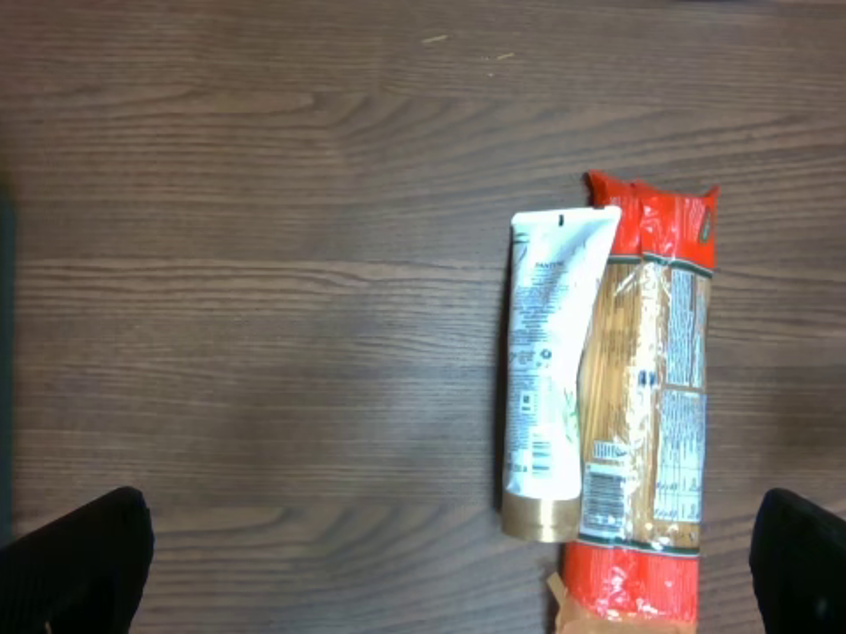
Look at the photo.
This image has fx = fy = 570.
Looking down from my wrist, is the tube near (x=563, y=238) off to my left? Return a boolean.
Answer: false
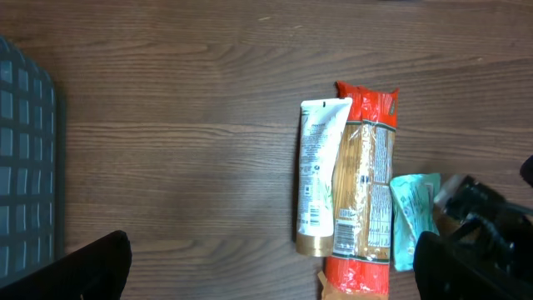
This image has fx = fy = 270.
Looking down from my wrist, is the tube near (x=325, y=112) off to my left? Return a boolean.
Answer: false
